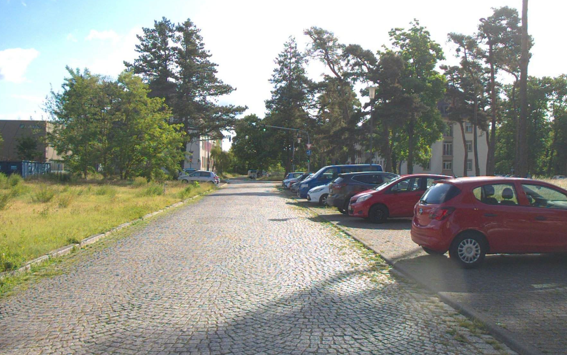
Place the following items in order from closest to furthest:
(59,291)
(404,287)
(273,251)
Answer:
1. (59,291)
2. (404,287)
3. (273,251)

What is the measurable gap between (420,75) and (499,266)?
56.4 meters

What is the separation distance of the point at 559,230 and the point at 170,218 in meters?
11.5

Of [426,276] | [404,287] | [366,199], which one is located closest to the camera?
[404,287]

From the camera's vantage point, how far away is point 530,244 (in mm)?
8730

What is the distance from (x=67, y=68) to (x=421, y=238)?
46.8 meters

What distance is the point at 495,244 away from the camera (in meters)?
8.70

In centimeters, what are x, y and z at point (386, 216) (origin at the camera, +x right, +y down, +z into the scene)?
(326, 117, 1630)

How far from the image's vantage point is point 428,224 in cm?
919

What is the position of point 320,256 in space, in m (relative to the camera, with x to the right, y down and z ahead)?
(0.67, 1.35, 9.31)

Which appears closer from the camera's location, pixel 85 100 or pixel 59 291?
pixel 59 291

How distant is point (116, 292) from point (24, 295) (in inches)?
47.4

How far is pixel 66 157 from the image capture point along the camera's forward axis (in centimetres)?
4904

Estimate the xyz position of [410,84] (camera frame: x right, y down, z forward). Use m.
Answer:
(14.72, -10.31, 59.79)

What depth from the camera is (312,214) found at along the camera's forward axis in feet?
65.0

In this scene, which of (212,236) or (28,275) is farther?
(212,236)

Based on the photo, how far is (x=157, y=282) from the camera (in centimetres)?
703

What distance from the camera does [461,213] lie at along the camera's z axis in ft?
28.5

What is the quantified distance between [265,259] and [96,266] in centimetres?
276

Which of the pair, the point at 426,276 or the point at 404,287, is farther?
the point at 426,276

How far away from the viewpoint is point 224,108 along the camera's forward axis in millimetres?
74635

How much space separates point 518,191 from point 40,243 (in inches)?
341

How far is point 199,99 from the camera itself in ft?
236
